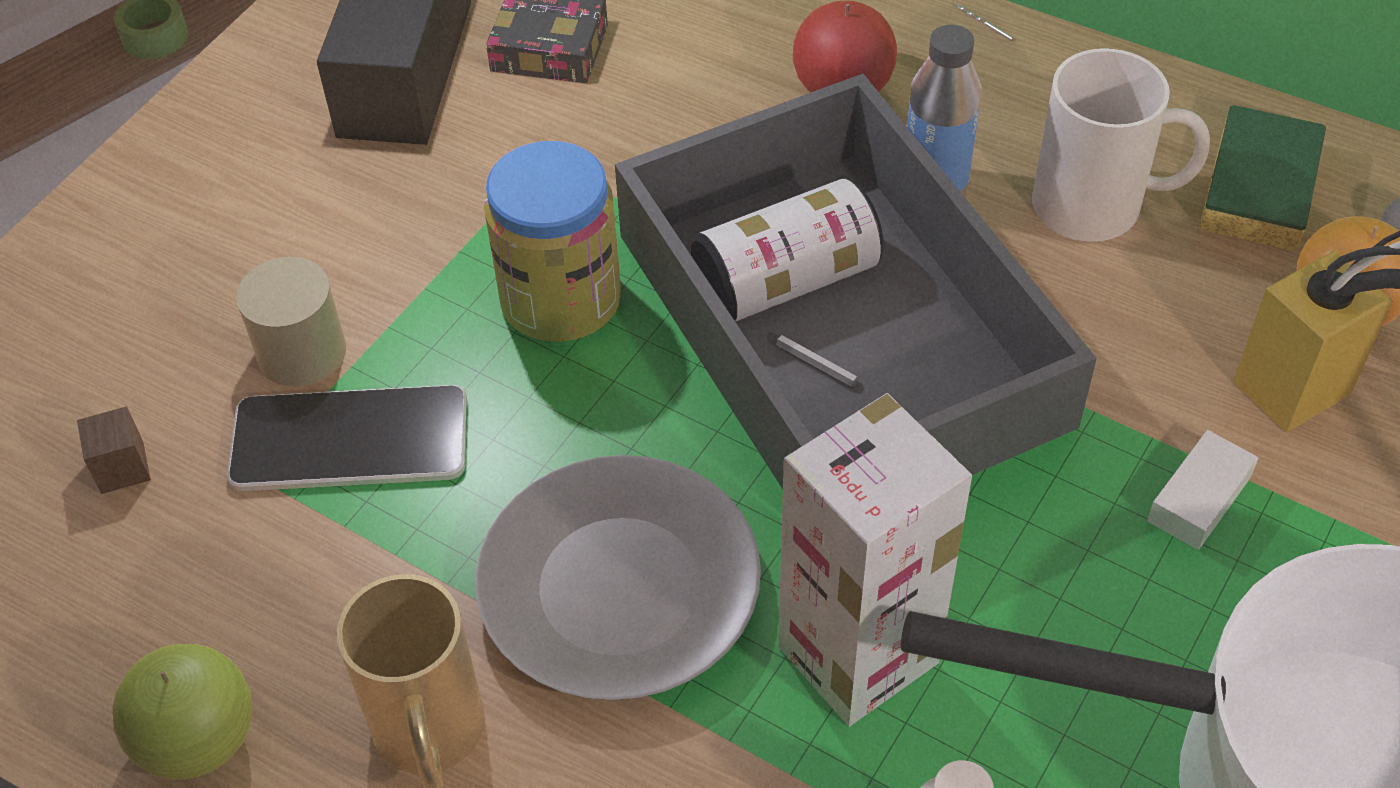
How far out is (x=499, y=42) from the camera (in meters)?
1.39

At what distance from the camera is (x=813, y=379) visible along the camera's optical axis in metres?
1.21

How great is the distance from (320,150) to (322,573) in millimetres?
385

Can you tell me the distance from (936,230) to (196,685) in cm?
58.9

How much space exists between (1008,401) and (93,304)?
653 mm

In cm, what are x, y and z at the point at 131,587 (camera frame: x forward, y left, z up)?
(112.3, 36.2, -12.3)

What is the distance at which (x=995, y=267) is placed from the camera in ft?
3.90

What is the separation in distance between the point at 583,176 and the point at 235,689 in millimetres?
397

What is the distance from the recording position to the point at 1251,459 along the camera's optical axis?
113.7 centimetres

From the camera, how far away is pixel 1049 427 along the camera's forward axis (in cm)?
116.3

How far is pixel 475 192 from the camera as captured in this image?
132.9 centimetres

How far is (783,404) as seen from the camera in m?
1.11

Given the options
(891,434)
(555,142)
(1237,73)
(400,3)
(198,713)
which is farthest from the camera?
(1237,73)

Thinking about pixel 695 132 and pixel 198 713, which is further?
pixel 695 132

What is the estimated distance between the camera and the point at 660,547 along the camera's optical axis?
112.8 cm

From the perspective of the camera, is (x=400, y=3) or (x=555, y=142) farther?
(x=400, y=3)

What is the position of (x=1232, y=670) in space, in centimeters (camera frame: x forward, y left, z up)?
(105.1, -31.7, -16.5)
